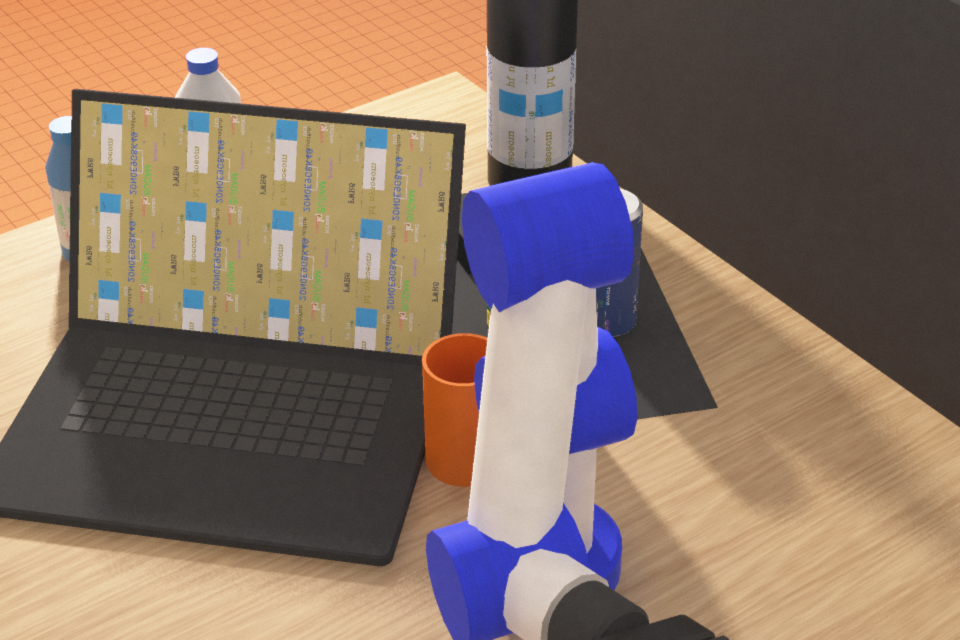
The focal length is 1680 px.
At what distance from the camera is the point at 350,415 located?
143.7cm

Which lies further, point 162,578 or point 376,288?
point 376,288

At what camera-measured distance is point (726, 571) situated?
130.9cm

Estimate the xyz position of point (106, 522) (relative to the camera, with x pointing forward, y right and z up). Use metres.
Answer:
(1.340, -0.297, -0.161)

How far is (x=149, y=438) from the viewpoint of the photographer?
4.643ft

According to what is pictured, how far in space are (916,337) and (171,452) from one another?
769mm

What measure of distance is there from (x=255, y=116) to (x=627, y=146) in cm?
65.9

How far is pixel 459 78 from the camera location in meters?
1.913

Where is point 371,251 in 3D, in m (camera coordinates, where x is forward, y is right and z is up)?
(1.474, -0.095, 0.060)

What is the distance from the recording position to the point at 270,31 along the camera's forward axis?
3.700 m

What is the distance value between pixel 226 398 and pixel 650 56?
0.712 meters

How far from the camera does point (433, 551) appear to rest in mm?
1164

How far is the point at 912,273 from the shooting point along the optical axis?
167.8 centimetres

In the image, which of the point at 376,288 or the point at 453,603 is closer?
the point at 453,603

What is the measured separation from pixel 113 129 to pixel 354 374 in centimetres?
30.4

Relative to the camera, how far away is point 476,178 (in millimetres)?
1750

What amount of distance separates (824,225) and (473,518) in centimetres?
75.3

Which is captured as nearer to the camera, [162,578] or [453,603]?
[453,603]

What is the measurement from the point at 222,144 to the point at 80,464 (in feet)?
0.998

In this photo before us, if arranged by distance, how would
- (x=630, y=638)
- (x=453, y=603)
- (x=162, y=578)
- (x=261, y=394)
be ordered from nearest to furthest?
(x=630, y=638)
(x=453, y=603)
(x=162, y=578)
(x=261, y=394)

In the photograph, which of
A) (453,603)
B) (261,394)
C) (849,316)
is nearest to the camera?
(453,603)

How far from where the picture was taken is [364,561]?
4.304 feet

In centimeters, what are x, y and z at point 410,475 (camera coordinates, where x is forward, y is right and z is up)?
(137.9, -5.7, -12.7)
